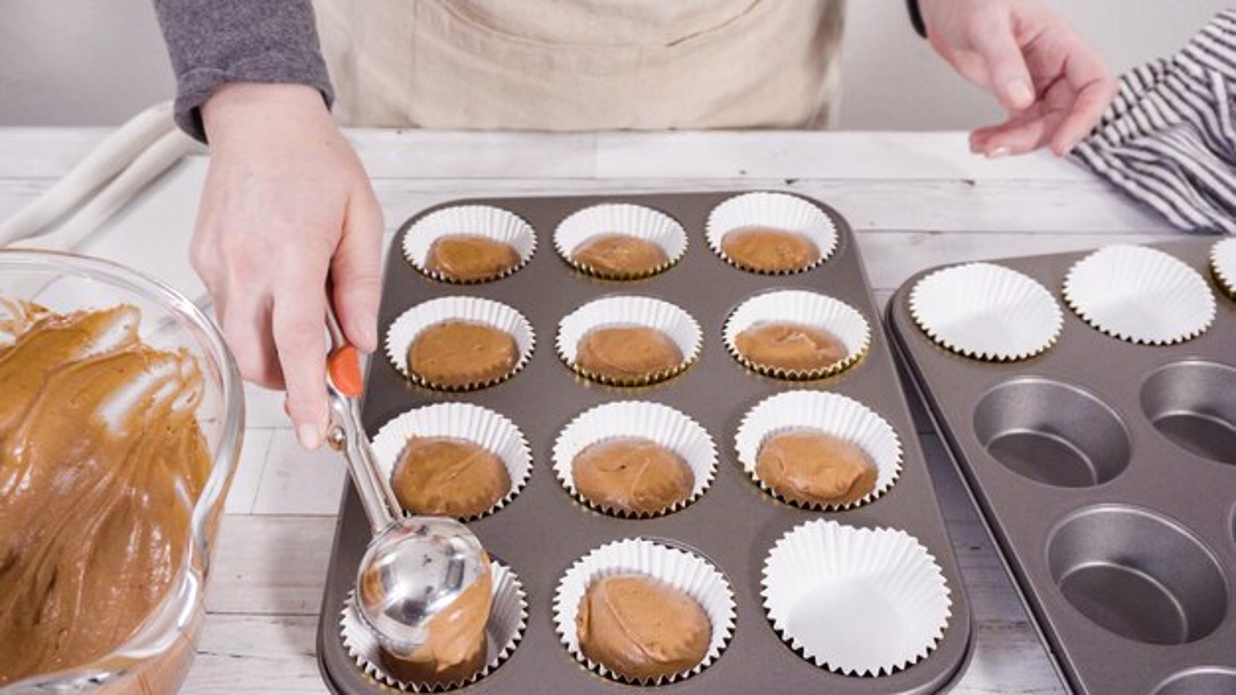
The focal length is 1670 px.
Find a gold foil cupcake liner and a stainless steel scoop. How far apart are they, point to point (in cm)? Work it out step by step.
Gold foil cupcake liner: pixel (846, 595), depth ≈ 62.1 cm
Stainless steel scoop: pixel (397, 540), depth ≈ 57.5 cm
Gap in the image plane ≈ 16.3 cm
Depth gap = 62.1 - 57.5 = 4.6 cm
Distance = √(gap in the image plane² + depth gap²) = √(16.3² + 4.6²) = 16.9 cm
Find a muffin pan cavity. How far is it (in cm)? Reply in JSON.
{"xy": [1138, 575], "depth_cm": 64.4}
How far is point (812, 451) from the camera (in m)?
0.657
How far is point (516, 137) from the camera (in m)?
0.847
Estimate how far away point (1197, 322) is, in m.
0.714
